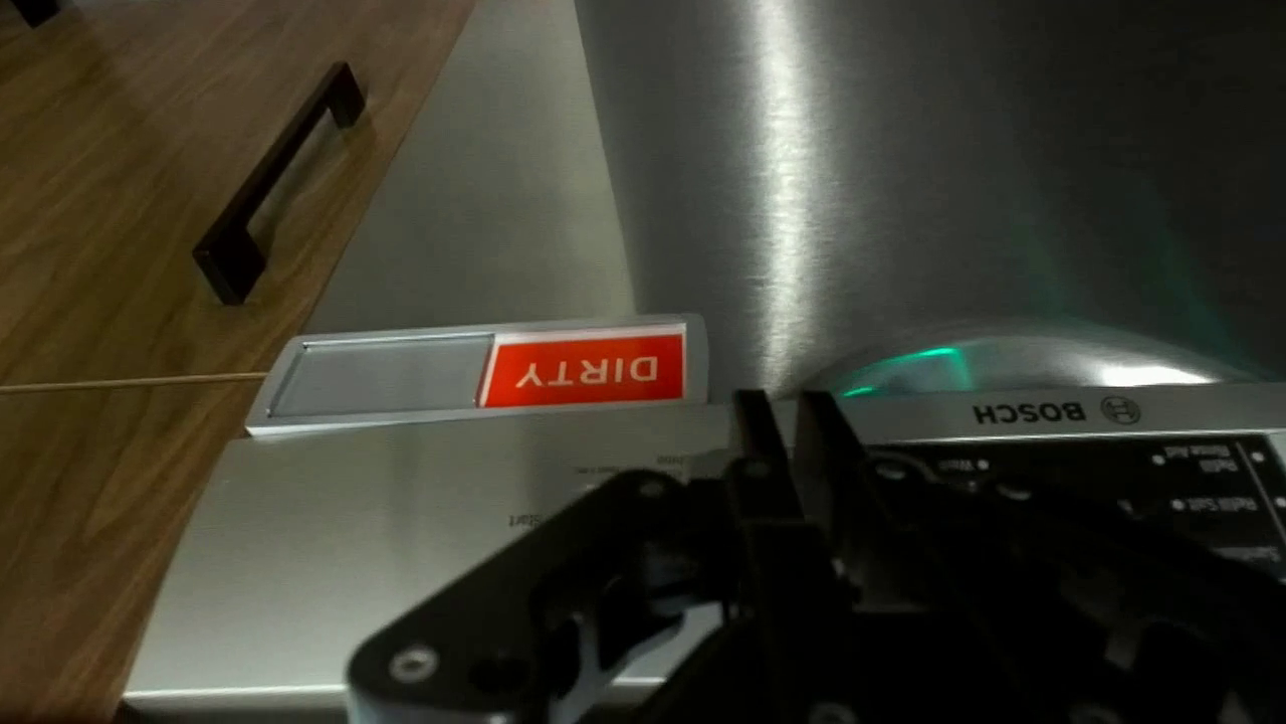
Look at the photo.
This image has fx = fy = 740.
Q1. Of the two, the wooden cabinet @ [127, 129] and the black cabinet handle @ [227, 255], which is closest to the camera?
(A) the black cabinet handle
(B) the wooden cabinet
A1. A

